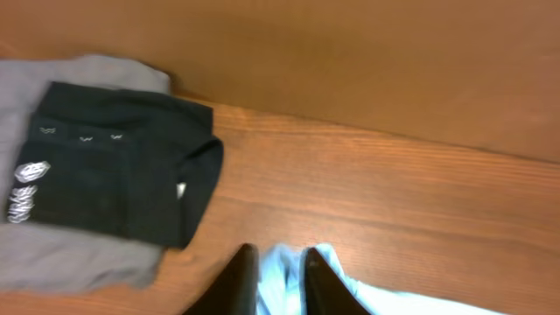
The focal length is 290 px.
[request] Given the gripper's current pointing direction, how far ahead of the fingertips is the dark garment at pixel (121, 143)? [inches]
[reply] 9.9 in along the approach axis.
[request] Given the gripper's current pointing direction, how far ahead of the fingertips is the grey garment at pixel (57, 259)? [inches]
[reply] 6.7 in along the approach axis.
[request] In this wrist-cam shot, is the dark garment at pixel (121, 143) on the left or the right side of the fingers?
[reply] Left.
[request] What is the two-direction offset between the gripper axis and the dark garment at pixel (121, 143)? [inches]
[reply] To center the dark garment at pixel (121, 143) on the tool axis, the gripper moves 7.8 in to the left and 2.6 in down.
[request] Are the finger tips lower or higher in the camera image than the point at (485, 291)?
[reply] In the camera image, the finger tips appear higher than the point at (485, 291).
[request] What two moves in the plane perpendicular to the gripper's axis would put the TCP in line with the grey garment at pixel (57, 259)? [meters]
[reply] You'd move 0.261 m to the left and 0.178 m down.
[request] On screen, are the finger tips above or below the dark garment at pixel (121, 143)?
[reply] The finger tips appear below the dark garment at pixel (121, 143) in the photo.
